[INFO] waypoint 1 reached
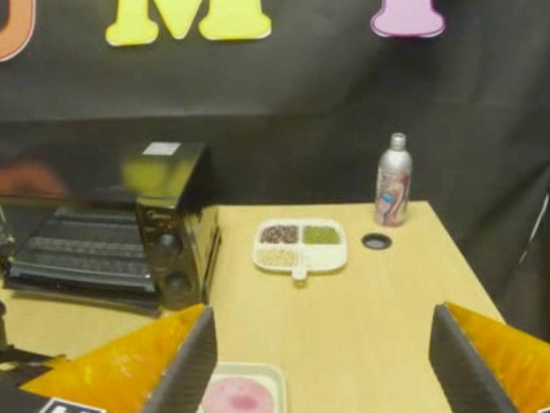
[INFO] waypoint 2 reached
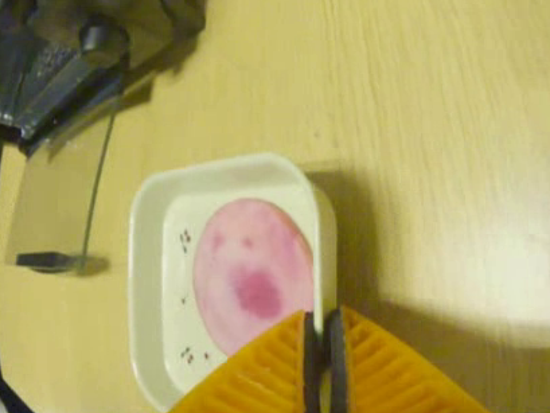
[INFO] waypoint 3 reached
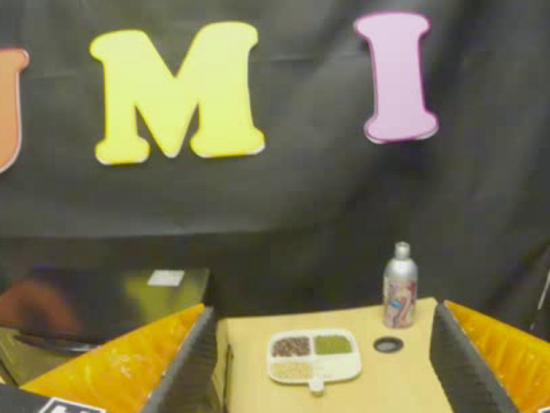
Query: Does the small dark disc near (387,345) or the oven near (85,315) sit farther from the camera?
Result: the small dark disc
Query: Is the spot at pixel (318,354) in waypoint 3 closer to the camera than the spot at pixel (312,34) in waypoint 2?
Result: nope
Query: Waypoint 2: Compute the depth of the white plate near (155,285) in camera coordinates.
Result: around 234 mm
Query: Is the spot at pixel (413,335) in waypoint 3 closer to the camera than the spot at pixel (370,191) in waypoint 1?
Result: yep
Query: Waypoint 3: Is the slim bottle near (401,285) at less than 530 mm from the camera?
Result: nope
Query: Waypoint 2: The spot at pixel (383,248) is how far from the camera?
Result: around 169 mm
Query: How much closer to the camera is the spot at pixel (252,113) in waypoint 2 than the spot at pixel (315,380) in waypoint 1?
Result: 248 mm
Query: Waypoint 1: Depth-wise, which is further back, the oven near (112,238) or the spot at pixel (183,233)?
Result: the oven near (112,238)
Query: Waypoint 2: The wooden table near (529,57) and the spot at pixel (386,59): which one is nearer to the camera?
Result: the wooden table near (529,57)
